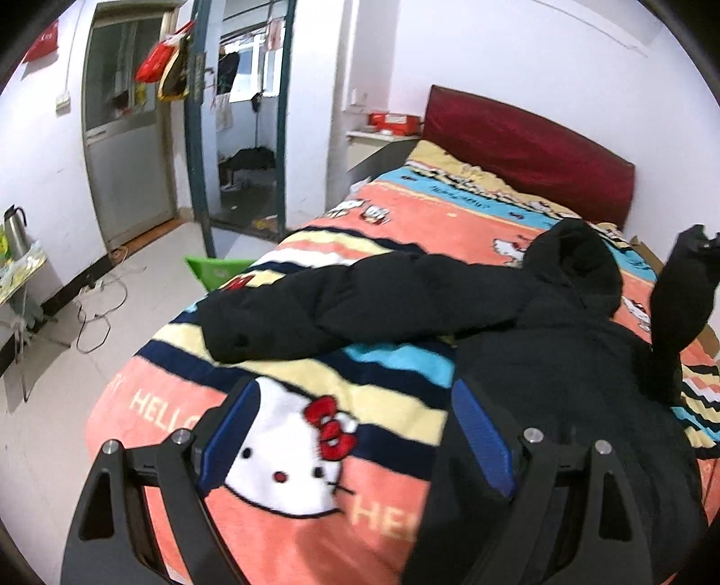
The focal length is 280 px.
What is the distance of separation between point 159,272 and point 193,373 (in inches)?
53.94

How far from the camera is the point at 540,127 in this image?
110.5 cm

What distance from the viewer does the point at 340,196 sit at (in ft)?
4.695

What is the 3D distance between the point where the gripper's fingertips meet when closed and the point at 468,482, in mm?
152

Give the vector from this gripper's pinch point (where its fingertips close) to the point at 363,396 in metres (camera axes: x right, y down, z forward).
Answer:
(0.008, 0.064, 0.148)

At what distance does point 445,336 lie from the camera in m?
0.358

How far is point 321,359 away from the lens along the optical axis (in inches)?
12.17

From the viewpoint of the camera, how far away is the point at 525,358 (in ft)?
0.995

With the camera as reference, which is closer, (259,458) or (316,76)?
(259,458)

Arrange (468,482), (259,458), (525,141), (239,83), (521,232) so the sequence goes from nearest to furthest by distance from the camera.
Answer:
(468,482)
(259,458)
(521,232)
(525,141)
(239,83)

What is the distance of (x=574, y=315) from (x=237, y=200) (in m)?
2.443

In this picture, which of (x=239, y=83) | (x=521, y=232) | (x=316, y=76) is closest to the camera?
(x=521, y=232)

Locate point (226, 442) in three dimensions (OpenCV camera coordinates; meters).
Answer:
(-0.042, 0.045, 0.073)

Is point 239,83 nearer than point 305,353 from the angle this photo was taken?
No

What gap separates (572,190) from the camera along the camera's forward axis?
118.1 cm

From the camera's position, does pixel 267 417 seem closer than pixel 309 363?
Yes

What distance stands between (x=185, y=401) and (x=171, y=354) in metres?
0.082

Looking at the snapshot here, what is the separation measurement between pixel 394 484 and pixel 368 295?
0.229 meters

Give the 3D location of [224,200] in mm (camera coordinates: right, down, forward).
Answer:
(-1161, -898, 2128)

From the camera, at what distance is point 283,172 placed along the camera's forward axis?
4.242 feet

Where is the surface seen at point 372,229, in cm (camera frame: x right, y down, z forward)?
(3.8, -16.7, 61.9)

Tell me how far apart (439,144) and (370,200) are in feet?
3.116

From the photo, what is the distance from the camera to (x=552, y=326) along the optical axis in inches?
15.36

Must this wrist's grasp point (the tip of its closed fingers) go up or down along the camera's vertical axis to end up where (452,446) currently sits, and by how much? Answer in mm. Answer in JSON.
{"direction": "down", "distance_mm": 92}

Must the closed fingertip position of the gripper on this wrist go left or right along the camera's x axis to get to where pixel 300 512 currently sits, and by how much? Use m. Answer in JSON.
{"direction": "left", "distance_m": 0.045}

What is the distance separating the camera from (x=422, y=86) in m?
1.348

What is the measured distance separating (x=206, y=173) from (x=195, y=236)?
0.504 meters
